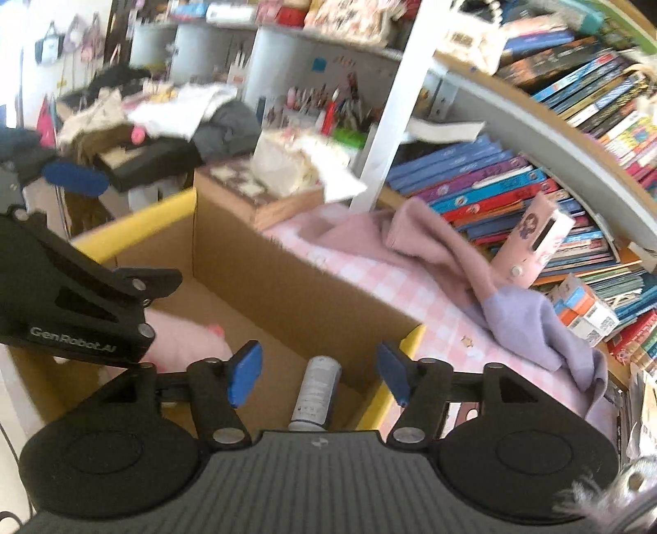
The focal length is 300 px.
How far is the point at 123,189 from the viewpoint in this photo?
1.555ft

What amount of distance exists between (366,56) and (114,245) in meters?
0.793

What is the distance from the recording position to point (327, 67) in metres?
0.745

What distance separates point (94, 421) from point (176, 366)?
0.154m

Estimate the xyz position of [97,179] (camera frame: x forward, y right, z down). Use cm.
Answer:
(16.9, -15.6, -6.7)

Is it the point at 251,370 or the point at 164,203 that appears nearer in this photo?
the point at 251,370

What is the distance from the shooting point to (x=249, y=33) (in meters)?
0.824

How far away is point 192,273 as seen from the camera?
33.6 cm

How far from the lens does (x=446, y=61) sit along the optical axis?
1.207ft

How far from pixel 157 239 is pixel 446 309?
0.392 meters

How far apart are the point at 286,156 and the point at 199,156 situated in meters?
0.290

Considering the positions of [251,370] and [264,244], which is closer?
[251,370]

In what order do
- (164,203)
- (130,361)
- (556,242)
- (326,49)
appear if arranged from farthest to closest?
1. (326,49)
2. (556,242)
3. (164,203)
4. (130,361)

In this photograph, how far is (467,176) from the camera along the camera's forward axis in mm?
496

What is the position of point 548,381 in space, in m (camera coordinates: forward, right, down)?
(0.366, 0.371, 0.173)

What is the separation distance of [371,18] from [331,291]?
474 mm

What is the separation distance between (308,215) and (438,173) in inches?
10.26

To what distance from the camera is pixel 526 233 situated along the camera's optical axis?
0.403 meters

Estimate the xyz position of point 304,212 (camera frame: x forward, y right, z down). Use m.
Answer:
(0.514, -0.023, -0.104)

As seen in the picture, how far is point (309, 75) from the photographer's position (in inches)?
30.64

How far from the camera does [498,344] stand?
0.400 meters

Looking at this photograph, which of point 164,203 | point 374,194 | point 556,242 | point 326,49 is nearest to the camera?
point 164,203
